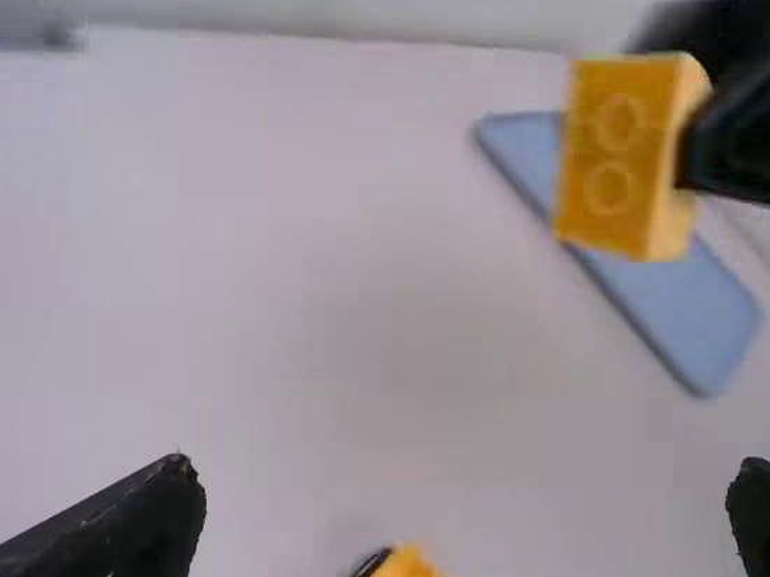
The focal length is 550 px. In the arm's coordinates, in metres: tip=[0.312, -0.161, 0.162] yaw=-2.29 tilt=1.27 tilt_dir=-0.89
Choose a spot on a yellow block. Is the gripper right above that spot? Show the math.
Yellow block: at (631, 108)
Where the gripper would land: below the picture
Offset right in the picture ≈ 0.019 m
Offset up in the picture ≈ 0.078 m
Picture right, in the arm's axes = (cos(yaw), sin(yaw)) = (cos(-2.29), sin(-2.29)) = (-0.659, -0.752)
Picture up, in the arm's axes = (-sin(yaw), cos(yaw)) = (0.752, -0.659)
Move = offset right · picture right + offset up · picture up = 0.019 · (-0.659, -0.752) + 0.078 · (0.752, -0.659) = (0.046, -0.066) m
New position = tip + move = (0.312, -0.161) + (0.046, -0.066) = (0.358, -0.227) m
Distance to move = √(0.046² + (-0.066)²) = 0.080 m
Lined up (within 0.02 m)? 0.080 ≥ 0.02, so no
